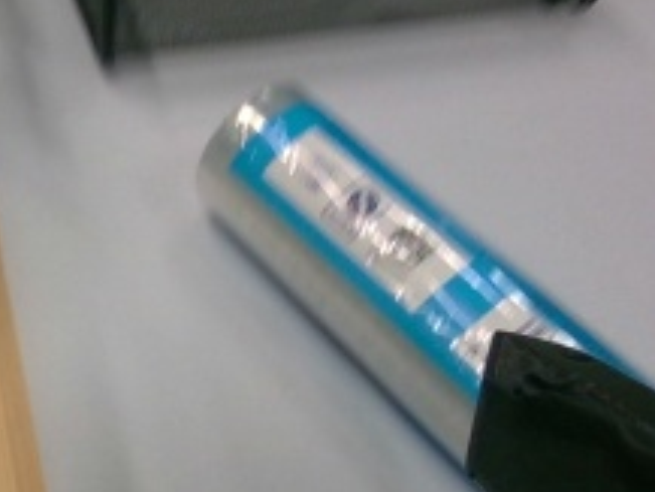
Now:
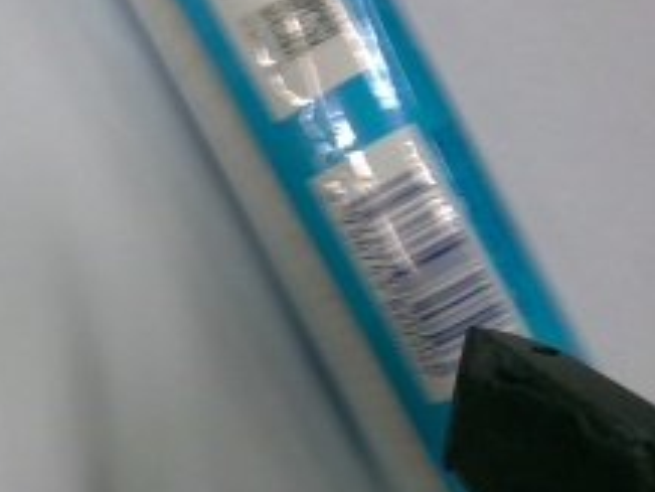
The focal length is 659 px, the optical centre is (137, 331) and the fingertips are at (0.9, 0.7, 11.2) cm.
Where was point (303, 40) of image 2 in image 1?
[413, 259]
